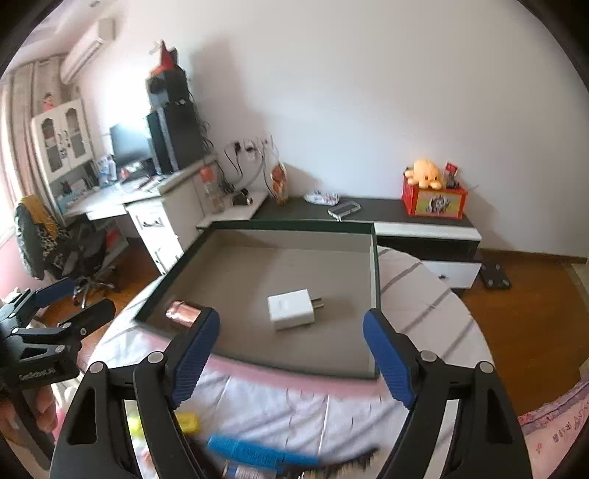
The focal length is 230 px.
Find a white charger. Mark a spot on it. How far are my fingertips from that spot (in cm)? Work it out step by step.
Where the fingertips would meet: pixel (291, 315), depth ≈ 12.9 cm
White charger: pixel (292, 308), depth ≈ 25.7 cm
Forward = object depth - fingertip depth = 25.7 - 12.9 = 12.8 cm
Right of the fingertips ≈ 0.1 cm
Down from the fingertips ≈ 2.8 cm
Straight-line distance = sqrt(forward^2 + right^2 + down^2) = sqrt(12.8^2 + 0.1^2 + 2.8^2) = 13.1 cm
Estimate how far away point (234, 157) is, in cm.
124.7
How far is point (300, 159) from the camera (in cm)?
119.2
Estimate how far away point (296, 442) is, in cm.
15.6
